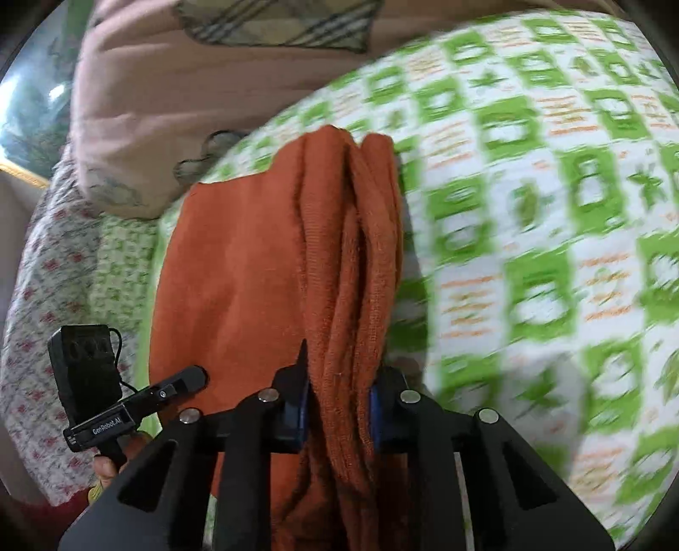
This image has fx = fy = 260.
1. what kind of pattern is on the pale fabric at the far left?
small flowers
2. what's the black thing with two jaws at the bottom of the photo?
a gripper
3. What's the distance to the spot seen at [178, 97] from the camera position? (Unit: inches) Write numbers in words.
eight inches
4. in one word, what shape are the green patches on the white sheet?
square
